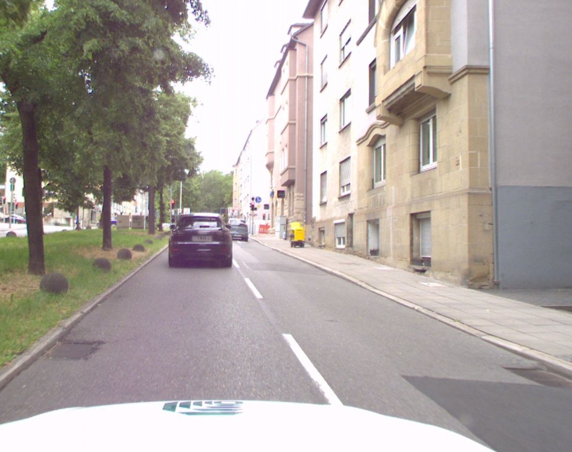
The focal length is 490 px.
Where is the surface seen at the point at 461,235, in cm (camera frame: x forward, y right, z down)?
(1343, 421, 21)

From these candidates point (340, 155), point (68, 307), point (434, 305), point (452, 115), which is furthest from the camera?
point (340, 155)

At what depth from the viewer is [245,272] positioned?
45.4 feet

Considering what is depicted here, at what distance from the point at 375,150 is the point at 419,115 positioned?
4378 mm

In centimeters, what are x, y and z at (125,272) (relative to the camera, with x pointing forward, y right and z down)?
(1219, -418, 117)

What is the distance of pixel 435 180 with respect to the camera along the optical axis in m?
15.0

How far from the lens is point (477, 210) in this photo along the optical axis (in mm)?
13104

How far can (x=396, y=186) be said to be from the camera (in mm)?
17820

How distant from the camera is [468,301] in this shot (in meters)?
10.7

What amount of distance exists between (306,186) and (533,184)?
22.6m

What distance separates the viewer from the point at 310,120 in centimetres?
3583

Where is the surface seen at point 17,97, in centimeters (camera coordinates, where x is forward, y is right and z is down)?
(818, -488, -230)

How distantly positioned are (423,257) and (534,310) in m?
6.39

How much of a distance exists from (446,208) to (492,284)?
2281 millimetres

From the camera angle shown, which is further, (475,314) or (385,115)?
(385,115)

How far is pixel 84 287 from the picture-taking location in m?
8.92

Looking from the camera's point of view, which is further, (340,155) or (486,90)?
(340,155)

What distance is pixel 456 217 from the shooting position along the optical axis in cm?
1367

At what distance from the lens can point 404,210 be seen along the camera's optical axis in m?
16.8

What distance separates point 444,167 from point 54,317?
11.4 meters

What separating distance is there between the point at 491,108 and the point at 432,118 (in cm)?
266

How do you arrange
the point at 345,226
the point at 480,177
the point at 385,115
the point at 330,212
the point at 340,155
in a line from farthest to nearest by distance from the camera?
the point at 330,212 → the point at 340,155 → the point at 345,226 → the point at 385,115 → the point at 480,177

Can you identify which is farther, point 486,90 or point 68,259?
point 486,90
